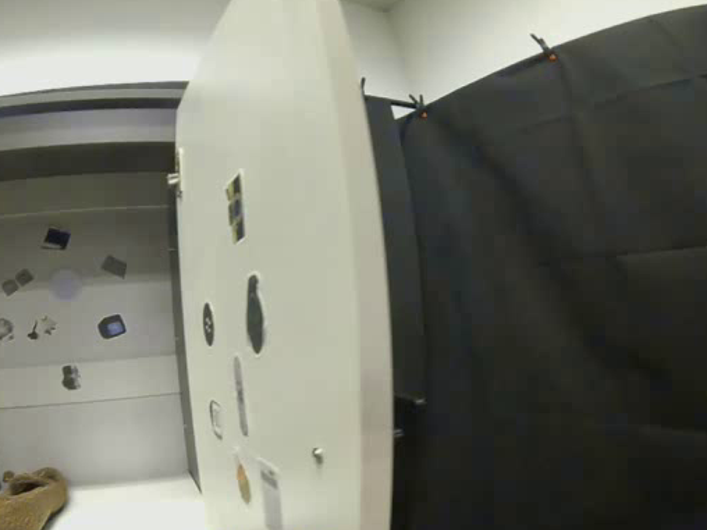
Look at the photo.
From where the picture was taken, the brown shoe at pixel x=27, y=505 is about 0.344 m away.
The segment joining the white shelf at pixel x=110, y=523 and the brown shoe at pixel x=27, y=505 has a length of 0.126 m.
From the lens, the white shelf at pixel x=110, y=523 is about 0.428 m away.
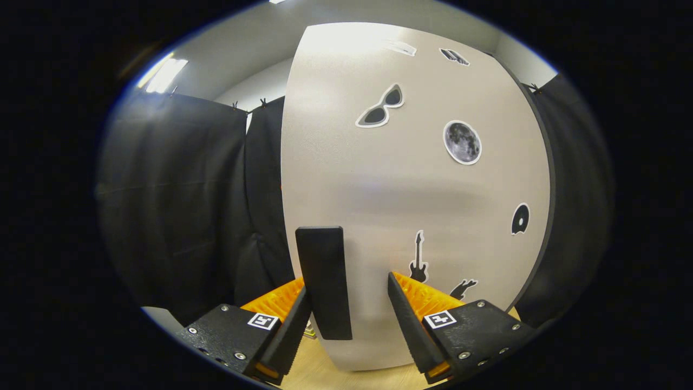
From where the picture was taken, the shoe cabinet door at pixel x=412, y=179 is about 0.136 m away.
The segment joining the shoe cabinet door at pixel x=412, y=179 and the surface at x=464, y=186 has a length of 0.048 m.
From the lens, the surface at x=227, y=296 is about 0.681 m away.
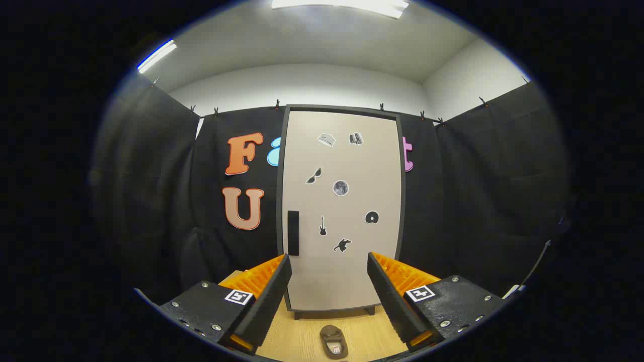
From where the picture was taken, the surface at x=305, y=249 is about 0.416 m away.
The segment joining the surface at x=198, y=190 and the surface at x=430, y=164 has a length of 1.698 m.
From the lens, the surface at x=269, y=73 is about 1.225 m away.
